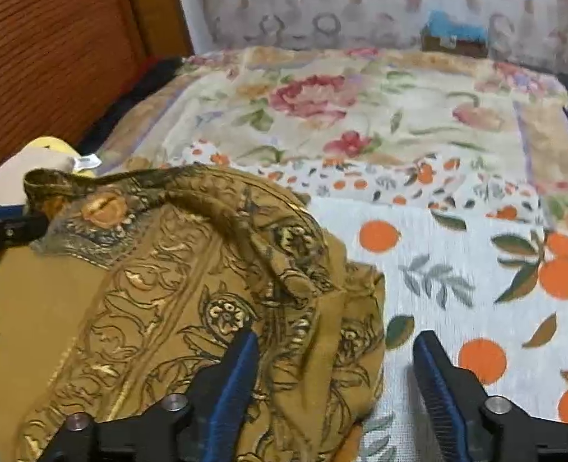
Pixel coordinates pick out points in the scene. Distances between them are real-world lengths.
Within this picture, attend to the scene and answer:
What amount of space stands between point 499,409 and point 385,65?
109.7 cm

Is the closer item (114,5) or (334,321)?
(334,321)

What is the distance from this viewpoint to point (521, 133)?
2.091ft

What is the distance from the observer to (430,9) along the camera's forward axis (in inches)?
54.08

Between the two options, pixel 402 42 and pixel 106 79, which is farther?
pixel 402 42

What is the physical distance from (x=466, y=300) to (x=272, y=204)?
0.096m

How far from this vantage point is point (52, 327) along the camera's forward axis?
0.147 m

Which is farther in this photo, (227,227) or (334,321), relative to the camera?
(227,227)

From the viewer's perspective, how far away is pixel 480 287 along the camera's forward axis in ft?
0.451

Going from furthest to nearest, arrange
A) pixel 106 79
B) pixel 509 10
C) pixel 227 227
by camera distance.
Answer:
pixel 509 10
pixel 106 79
pixel 227 227

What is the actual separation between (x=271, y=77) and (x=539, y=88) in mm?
849

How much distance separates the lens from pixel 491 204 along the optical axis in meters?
0.475

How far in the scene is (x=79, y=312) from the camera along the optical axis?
0.148 m

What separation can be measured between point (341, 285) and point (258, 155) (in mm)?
620

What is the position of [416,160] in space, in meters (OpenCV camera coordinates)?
(0.242, -0.134, 0.601)

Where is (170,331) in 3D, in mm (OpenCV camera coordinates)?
(-47, 39, 131)

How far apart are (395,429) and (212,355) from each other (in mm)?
74

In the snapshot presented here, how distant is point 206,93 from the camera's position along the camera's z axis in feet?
3.318

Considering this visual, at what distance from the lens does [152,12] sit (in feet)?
5.156

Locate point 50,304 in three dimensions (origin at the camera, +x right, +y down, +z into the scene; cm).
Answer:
(-13.2, 3.8, 15.8)

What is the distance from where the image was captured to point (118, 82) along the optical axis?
103.0 centimetres

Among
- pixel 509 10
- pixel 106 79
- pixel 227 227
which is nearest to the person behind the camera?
pixel 227 227

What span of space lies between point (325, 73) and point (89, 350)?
1.043 meters
